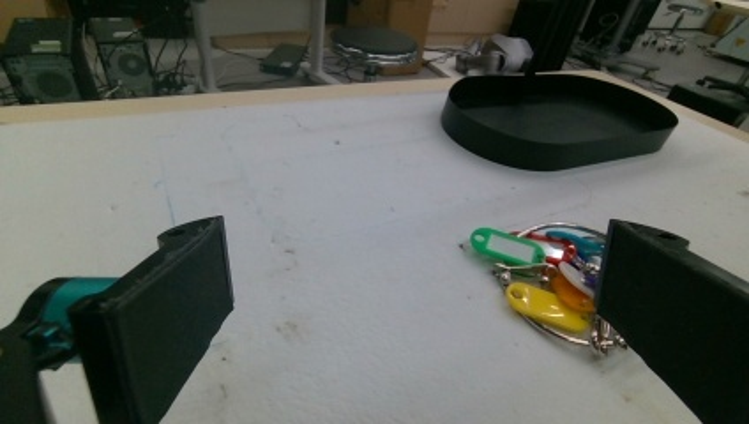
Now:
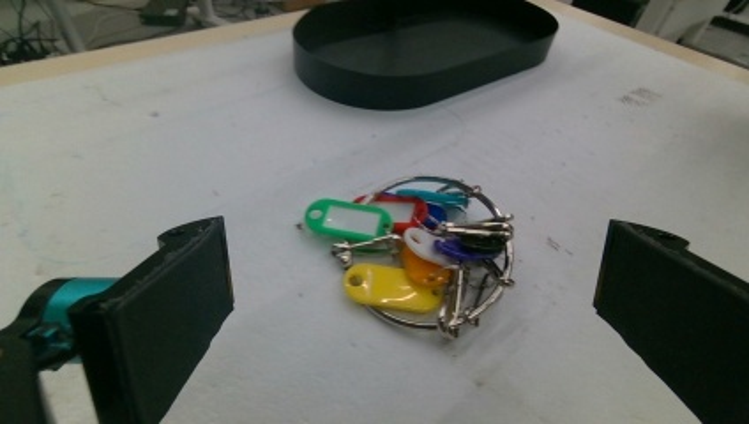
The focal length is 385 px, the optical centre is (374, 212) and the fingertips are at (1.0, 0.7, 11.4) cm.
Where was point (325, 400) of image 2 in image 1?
[498, 379]
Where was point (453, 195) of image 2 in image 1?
[596, 244]
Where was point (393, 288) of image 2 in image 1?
[548, 306]
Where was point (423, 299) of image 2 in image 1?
[573, 320]
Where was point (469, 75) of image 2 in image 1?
[595, 151]
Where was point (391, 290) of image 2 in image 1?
[546, 307]
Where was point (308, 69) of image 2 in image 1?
[457, 125]
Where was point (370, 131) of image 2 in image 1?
[509, 183]
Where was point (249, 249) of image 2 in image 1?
[424, 256]
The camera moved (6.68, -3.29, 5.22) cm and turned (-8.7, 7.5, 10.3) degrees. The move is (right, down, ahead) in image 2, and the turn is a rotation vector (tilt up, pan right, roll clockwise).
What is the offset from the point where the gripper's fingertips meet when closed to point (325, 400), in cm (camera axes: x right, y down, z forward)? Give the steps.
Same point in image 1: (498, 379)
Lens distortion: small
With the camera's turn undone = (498, 379) rotated by (8.7, -7.5, -10.3) degrees = (460, 291)
Shift in x = 460 - 325 = 135 px
Pixels from centre = 460 - 374 = 86 px
Depth = (focal length * move right - pixels from centre * move ahead) / shift = (385 * 6.68 - 86 * 5.22) / 135 = (2571.8 - 448.92) / 135 = 2122.88 / 135 = 15.7 cm
Right of the camera = (x - centre x) * depth / focal length = (325 - 374) * 15.7 / 385 = -2.0 cm
Down from the camera = (y - centre y) * depth / focal length = (400 - 212) * 15.7 / 385 = 7.7 cm
From the fingertips = (right, down, depth) - fingertips = (-2.0, 7.7, 15.7) - (1.0, 0.7, 11.4) = (-3.0, 7.0, 4.3) cm
If I closed now, would that point be between the fingertips? no
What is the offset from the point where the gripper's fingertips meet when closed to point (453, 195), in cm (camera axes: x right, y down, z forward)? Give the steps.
Same point in image 1: (596, 244)
Lens distortion: small
With the camera's turn undone = (596, 244) rotated by (8.7, -7.5, -10.3) degrees = (531, 152)
Shift in x = 531 - 453 = 78 px
Pixels from centre = 531 - 374 = 157 px
Depth = (focal length * move right - pixels from centre * move ahead) / shift = (385 * 6.68 - 157 * 5.22) / 78 = (2571.8 - 819.54) / 78 = 1752.26 / 78 = 22.5 cm
Right of the camera = (x - centre x) * depth / focal length = (453 - 374) * 22.5 / 385 = 4.6 cm
Down from the camera = (y - centre y) * depth / focal length = (195 - 212) * 22.5 / 385 = -1.0 cm
From the fingertips = (right, down, depth) - fingertips = (4.6, -1.0, 22.5) - (1.0, 0.7, 11.4) = (3.6, -1.7, 11.1) cm
If I closed now, would that point be between the fingertips? no
